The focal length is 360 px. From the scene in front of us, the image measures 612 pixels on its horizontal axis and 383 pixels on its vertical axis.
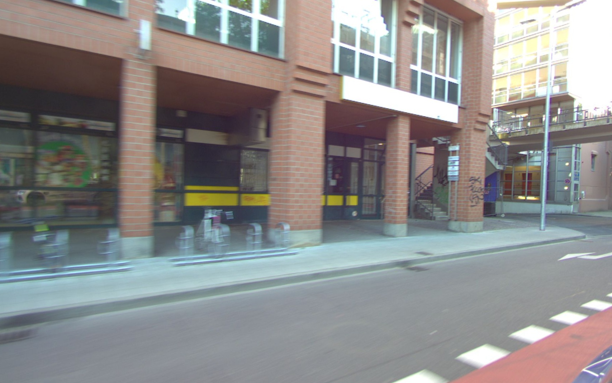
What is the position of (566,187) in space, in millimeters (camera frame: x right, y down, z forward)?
(22884, -310, 31116)

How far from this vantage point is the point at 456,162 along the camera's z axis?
12.9 metres

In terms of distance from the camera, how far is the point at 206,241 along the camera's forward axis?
7.55 m

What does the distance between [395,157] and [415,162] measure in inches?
261

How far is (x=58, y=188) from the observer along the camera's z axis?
944 cm

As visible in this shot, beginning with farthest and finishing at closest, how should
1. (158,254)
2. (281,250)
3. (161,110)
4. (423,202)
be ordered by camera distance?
(423,202) → (161,110) → (281,250) → (158,254)

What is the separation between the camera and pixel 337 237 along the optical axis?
10.2 meters

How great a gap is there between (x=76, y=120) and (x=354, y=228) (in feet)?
28.7

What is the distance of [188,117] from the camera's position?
36.8 ft

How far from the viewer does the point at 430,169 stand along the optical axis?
21.7m

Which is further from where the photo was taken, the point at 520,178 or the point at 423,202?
the point at 520,178

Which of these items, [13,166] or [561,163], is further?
[561,163]

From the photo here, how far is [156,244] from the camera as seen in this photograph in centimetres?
824

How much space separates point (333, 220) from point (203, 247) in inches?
295

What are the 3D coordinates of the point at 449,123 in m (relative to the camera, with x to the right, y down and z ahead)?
(4.97, -2.26, 12.34)

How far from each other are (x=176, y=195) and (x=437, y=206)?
12.0 metres

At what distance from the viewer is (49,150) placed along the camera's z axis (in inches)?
368

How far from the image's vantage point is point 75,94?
9.63 m

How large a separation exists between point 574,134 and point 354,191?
16023 millimetres

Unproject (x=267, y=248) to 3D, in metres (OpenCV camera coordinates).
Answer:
(-0.85, 1.22, 8.01)

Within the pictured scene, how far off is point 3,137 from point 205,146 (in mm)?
6038

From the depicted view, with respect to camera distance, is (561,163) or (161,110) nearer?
(161,110)

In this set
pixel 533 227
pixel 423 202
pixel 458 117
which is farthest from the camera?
pixel 423 202
